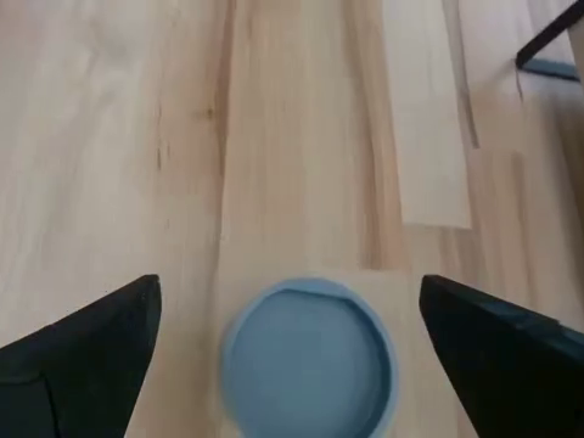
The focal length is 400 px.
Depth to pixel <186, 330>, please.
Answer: 6.4 in or so.
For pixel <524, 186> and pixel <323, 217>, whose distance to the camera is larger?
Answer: The farther one is pixel <524, 186>.
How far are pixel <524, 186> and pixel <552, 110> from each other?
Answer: Approximately 2.6 in.
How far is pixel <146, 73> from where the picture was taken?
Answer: It's 7.6 in away.
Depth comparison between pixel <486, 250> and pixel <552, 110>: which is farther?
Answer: Pixel <552, 110>.
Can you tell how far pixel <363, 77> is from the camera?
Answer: Close to 9.1 in.
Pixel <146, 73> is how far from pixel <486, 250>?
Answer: Roughly 7.8 in.
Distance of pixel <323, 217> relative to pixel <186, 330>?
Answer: 3.3 in
